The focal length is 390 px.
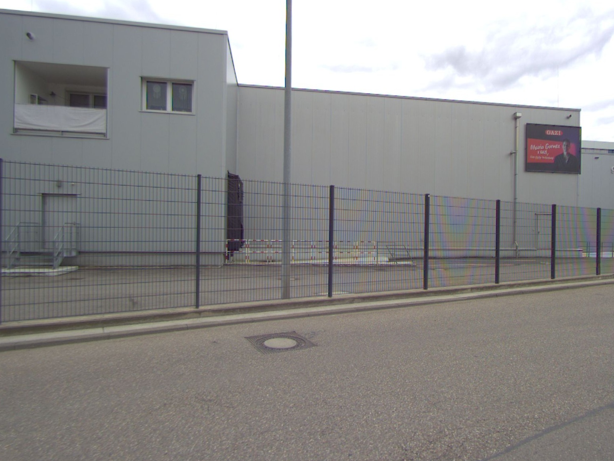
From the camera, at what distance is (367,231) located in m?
23.7

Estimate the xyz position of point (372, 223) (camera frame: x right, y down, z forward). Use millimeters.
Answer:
(4046, -388, 23742)

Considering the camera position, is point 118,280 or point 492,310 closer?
point 492,310

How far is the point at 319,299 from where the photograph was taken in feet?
24.3

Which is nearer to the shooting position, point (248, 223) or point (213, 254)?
point (213, 254)

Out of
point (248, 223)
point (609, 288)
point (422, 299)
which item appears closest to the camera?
point (422, 299)

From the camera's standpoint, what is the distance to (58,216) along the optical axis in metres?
16.5

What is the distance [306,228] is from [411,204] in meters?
6.68

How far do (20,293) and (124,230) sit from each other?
26.3 feet

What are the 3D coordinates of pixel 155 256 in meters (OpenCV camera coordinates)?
(-6.29, 1.06, 16.81)

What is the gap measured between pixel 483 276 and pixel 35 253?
1677cm

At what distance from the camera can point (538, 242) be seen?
24.8 meters

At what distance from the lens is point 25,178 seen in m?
16.3

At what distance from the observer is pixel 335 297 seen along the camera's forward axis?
7530 mm

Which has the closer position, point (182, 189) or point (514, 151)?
point (182, 189)

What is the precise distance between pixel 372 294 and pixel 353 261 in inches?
408

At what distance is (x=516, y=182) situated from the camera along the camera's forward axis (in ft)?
81.1

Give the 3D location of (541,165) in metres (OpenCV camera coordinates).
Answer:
(15.45, -4.11, 24.88)

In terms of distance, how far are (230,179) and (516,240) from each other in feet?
61.1

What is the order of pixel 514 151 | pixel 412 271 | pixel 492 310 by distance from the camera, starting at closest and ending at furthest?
1. pixel 492 310
2. pixel 412 271
3. pixel 514 151

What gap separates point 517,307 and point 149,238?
14.1 meters

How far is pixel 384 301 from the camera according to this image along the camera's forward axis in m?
7.61

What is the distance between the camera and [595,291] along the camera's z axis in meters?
9.26
